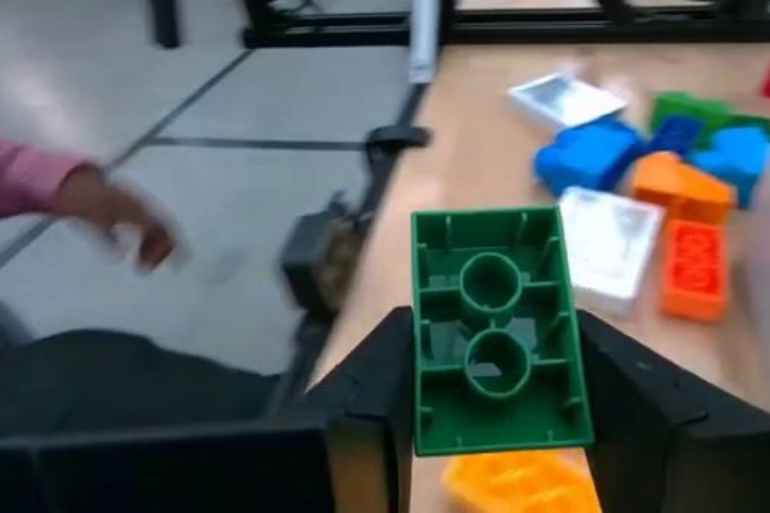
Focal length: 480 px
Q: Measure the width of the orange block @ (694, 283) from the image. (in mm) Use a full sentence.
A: Width-wise, the orange block @ (694, 283) comes in at 35 millimeters.
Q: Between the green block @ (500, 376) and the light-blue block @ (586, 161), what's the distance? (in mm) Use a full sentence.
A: Between the green block @ (500, 376) and the light-blue block @ (586, 161), the distance is 281 millimeters.
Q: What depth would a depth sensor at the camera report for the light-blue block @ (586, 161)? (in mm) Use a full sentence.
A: The z-distance from the camera to the light-blue block @ (586, 161) is 344 millimeters.
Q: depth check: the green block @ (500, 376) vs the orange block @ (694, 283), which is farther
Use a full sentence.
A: As for the green block @ (500, 376) and the orange block @ (694, 283), the farther away is the orange block.
